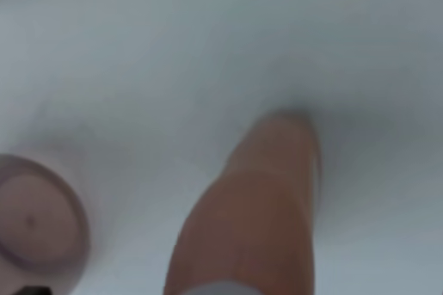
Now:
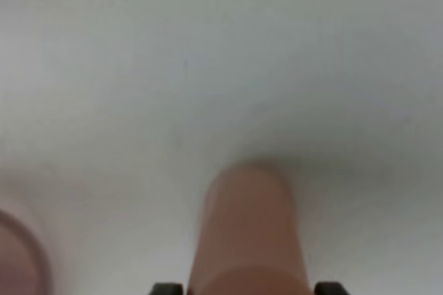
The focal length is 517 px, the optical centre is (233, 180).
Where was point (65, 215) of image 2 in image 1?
[101, 172]
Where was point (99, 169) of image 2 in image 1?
[132, 130]
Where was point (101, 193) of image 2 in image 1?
[134, 152]
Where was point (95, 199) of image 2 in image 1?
[128, 157]
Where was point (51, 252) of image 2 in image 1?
[88, 206]
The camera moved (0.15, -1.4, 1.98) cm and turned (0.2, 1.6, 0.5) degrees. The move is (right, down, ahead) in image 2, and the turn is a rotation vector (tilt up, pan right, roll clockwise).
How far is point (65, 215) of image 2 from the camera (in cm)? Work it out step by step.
In image 1: (101, 172)
Lens distortion: small
With the camera's turn undone = (101, 172) rotated by (-0.2, -1.6, -0.5) degrees = (85, 175)
Parallax in y = 175 - 215 = -40 px
Pixels from centre = 175 - 180 = -5 px
Depth = (focal length × move down - pixels from centre × move ahead) / parallax = (517 × (-1.4) - (-5) × 1.98) / (-40) = (-723.8 - (-9.9)) / (-40) = -713.9 / (-40) = 17.8 cm
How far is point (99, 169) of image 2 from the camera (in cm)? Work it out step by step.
In image 1: (132, 130)
Lens distortion: small
With the camera's turn undone = (132, 130) rotated by (-0.2, -1.6, -0.5) degrees = (117, 132)
Parallax in y = 132 - 169 = -37 px
Pixels from centre = 132 - 180 = -48 px
Depth = (focal length × move down - pixels from centre × move ahead) / parallax = (517 × (-1.4) - (-48) × 1.98) / (-37) = (-723.8 - (-95.04)) / (-37) = -628.76 / (-37) = 17.0 cm
